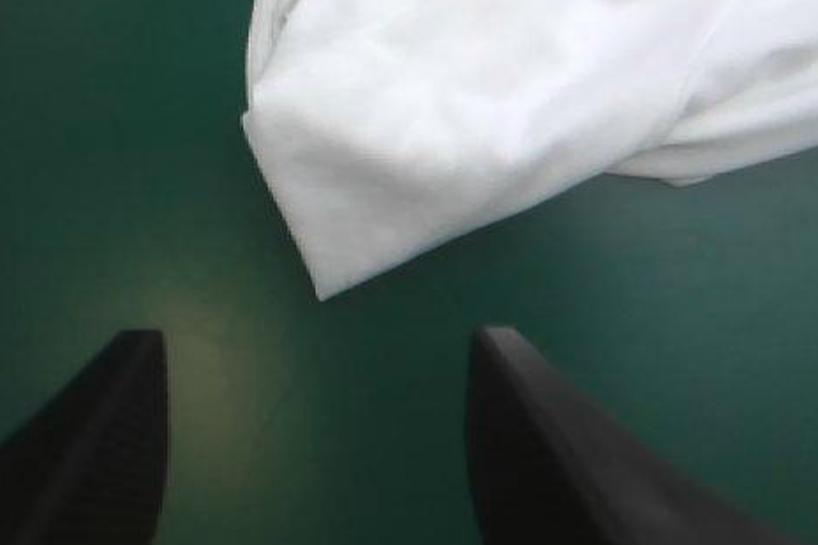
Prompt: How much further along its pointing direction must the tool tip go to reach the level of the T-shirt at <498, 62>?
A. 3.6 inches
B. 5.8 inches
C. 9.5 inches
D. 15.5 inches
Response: B

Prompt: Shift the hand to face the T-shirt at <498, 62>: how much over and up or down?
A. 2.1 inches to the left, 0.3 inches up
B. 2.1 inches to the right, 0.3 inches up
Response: B

